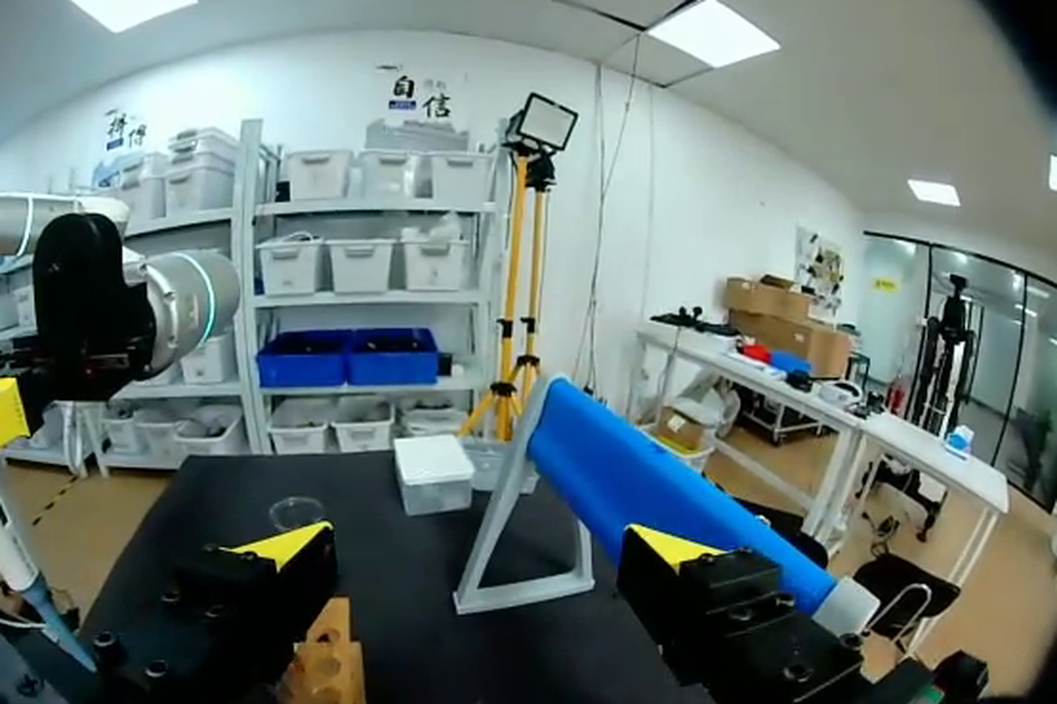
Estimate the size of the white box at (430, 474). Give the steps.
True span ≈ 10.9 cm
Opposite edges: (398, 478), (474, 470)
Span in pixels = √((474 - 398)² + (478 - 470)²) = 76 px
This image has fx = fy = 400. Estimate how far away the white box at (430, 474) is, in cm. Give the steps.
Distance from the camera = focal length × true span / span in pixels = 400 × 10.9 / 76 = 57.4 cm
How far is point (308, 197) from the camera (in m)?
1.511
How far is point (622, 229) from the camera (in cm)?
247.1
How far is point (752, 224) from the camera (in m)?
2.729
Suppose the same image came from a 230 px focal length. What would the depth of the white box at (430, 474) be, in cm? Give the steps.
Distance from the camera = focal length × true span / span in pixels = 230 × 10.9 / 76 = 33.0 cm
